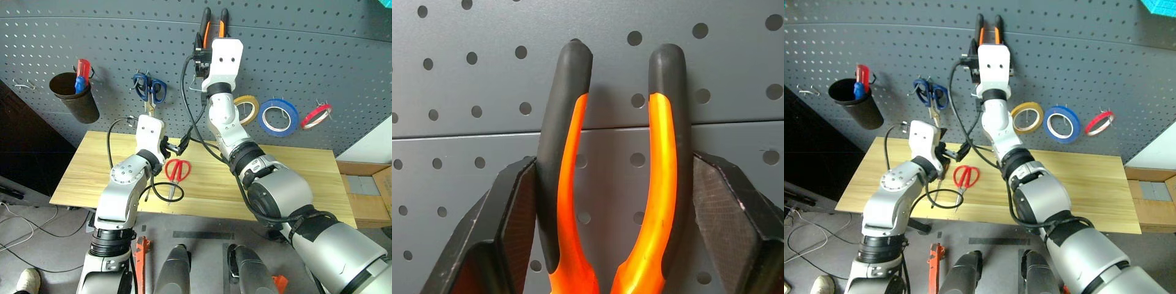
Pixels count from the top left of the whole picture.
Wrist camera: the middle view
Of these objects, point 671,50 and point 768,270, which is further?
point 671,50

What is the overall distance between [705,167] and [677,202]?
0.014 m

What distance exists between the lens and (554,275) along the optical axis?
8.9cm

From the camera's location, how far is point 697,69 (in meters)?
0.110

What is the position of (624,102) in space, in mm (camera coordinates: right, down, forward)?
(15, -19, 116)

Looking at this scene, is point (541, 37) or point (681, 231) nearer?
point (681, 231)

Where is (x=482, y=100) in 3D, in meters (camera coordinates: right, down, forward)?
(-0.050, -0.022, 0.130)

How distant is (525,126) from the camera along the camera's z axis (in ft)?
0.414

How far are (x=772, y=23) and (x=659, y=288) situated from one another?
10.6 centimetres

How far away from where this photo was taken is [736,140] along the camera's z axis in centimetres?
10.9

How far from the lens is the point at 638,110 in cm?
11.5

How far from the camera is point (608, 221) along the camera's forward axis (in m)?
0.119

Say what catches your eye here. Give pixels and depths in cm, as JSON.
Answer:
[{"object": "orange-and-black pliers", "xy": [662, 160], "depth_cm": 8.8}]

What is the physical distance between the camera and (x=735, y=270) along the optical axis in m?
0.068

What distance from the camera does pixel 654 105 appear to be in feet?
0.307

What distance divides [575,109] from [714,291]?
93mm

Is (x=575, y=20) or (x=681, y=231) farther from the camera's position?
(x=575, y=20)

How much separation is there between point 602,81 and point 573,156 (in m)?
0.044
